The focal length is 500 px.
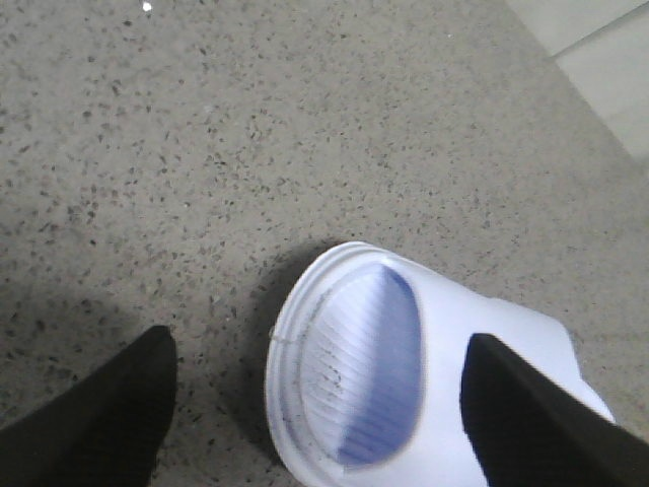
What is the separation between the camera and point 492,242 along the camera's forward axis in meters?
0.305

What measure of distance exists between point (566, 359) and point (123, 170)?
188 mm

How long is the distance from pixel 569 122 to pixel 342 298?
33.9 cm

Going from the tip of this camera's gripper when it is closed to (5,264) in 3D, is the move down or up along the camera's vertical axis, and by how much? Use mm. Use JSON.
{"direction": "up", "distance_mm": 22}

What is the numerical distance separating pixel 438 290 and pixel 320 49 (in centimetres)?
13.3

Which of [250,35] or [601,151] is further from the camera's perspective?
[601,151]

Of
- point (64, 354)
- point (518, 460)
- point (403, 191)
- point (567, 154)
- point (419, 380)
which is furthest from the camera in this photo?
point (567, 154)

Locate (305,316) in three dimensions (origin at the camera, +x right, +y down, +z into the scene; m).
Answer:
(-0.006, 0.031, 0.166)

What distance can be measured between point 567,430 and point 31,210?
0.480ft

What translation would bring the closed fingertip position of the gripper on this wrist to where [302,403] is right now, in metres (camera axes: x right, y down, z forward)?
(-0.007, 0.024, 0.042)

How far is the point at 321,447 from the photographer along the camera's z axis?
16.0 cm

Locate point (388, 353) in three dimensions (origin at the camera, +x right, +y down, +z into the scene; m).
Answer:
(0.025, 0.051, 0.196)

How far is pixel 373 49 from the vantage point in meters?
0.279

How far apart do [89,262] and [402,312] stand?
0.114 meters

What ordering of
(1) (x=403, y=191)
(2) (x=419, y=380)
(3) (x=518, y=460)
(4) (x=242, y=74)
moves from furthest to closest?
(1) (x=403, y=191) → (4) (x=242, y=74) → (2) (x=419, y=380) → (3) (x=518, y=460)

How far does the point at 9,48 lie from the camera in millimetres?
156

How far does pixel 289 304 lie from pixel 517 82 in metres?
0.304

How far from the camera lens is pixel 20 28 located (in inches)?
6.29

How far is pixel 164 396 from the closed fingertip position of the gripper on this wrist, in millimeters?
35

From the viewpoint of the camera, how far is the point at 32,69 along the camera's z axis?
6.26 inches

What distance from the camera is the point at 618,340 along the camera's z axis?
381 millimetres

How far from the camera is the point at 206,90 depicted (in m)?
0.199

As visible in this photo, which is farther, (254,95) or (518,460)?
(254,95)

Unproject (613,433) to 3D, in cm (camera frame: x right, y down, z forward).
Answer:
(4.3, 3.2, 7.6)

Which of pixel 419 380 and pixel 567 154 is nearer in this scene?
pixel 419 380

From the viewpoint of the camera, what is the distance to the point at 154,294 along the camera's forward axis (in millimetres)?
165

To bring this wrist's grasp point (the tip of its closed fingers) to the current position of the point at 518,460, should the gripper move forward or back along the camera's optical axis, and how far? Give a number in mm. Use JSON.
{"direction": "back", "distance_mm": 27}
